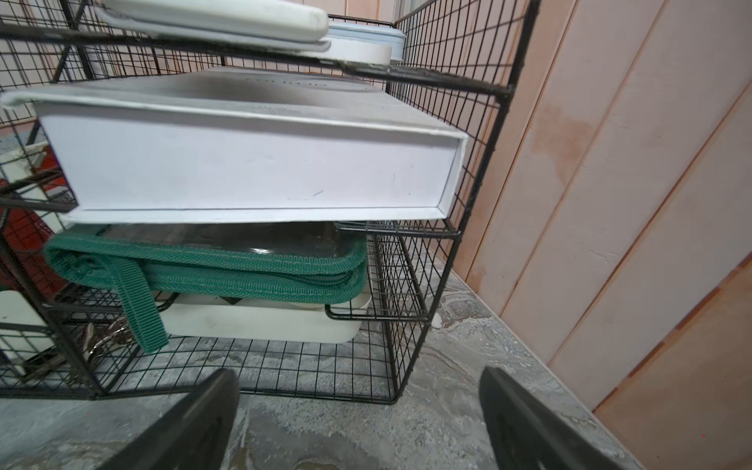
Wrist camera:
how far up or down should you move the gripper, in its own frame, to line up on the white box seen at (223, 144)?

up: 7.0 centimeters

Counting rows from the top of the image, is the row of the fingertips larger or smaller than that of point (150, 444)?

smaller

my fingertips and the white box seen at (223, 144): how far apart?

10.3 centimeters

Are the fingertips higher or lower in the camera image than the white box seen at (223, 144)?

lower

